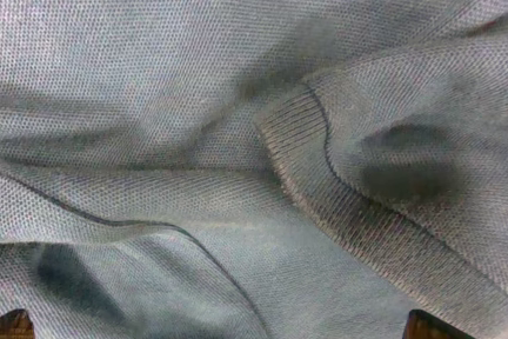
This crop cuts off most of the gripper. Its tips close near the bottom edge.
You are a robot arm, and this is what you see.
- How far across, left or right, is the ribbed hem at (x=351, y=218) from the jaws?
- Probably 4 centimetres to the right.
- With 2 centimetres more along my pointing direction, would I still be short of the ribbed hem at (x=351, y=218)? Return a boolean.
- True
